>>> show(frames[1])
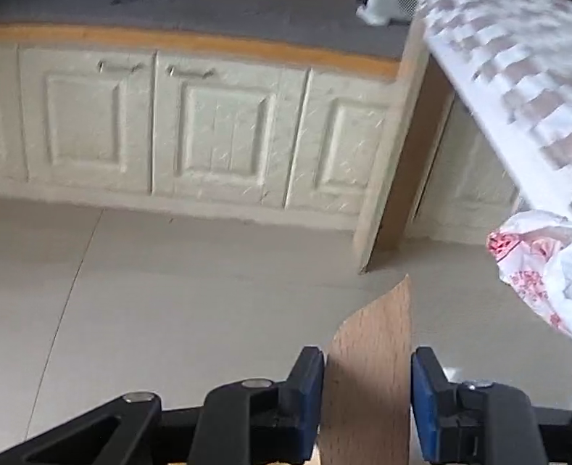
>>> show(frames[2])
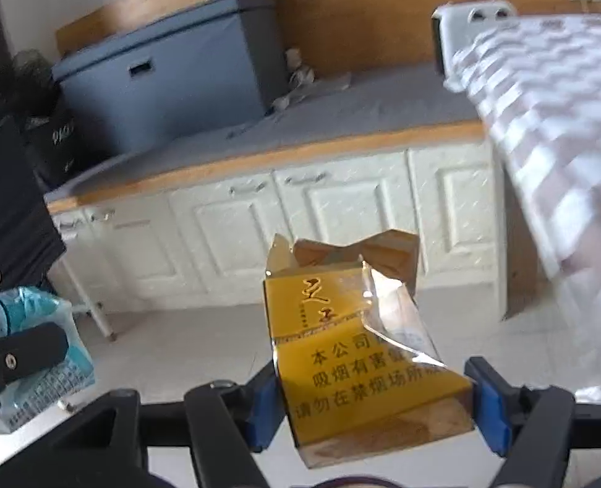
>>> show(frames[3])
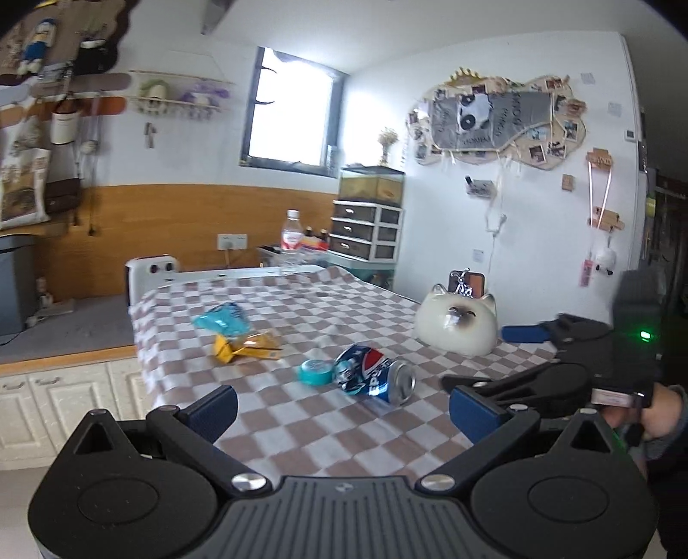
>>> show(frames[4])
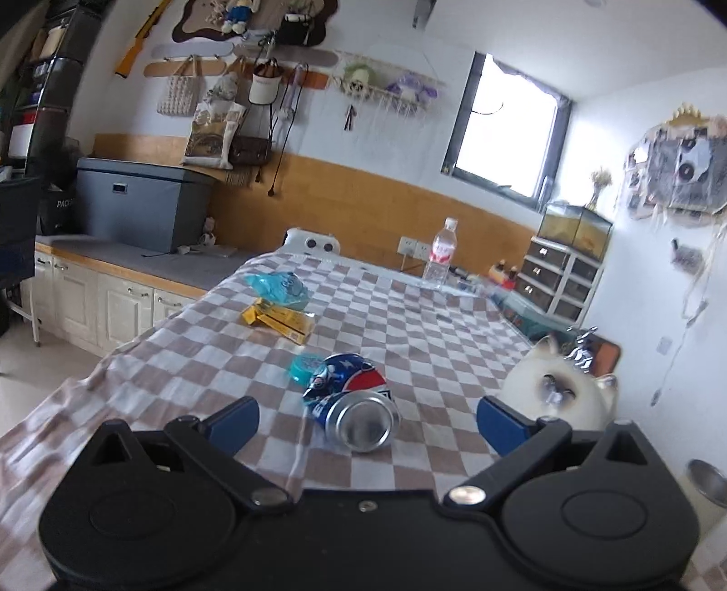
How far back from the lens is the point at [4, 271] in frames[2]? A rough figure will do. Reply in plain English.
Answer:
The point at [4, 271] in frames[2] is at a depth of 108 centimetres.
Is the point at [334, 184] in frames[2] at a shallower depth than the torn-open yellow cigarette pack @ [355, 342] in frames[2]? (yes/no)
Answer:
No.
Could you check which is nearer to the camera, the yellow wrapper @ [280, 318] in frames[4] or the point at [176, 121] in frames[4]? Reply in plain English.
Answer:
In the comparison between the yellow wrapper @ [280, 318] in frames[4] and the point at [176, 121] in frames[4], the closer to the camera is the yellow wrapper @ [280, 318] in frames[4].
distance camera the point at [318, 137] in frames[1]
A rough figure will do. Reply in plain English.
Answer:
The camera is separated from the point at [318, 137] in frames[1] by 126 centimetres.
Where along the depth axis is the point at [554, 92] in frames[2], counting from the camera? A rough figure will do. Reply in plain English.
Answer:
The z-distance from the camera to the point at [554, 92] in frames[2] is 36 centimetres.
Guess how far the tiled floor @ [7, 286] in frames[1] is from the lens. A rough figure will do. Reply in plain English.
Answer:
The scene depth at the tiled floor @ [7, 286] in frames[1] is 113 centimetres.
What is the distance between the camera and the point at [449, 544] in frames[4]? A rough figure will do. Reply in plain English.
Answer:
The point at [449, 544] in frames[4] sits 4 centimetres from the camera.
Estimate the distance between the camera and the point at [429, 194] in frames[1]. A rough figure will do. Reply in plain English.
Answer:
The point at [429, 194] in frames[1] is at a depth of 135 centimetres.
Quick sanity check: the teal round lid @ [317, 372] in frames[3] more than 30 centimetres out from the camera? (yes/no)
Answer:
Yes.
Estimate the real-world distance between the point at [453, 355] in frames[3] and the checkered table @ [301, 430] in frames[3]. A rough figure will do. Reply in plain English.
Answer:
The segment joining the point at [453, 355] in frames[3] and the checkered table @ [301, 430] in frames[3] has a length of 34 centimetres.
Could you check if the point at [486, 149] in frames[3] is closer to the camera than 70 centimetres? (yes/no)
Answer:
No.
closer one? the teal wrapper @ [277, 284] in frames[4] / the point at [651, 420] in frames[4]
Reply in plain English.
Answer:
The teal wrapper @ [277, 284] in frames[4] and the point at [651, 420] in frames[4] differ in depth, and the closer of them is the teal wrapper @ [277, 284] in frames[4].
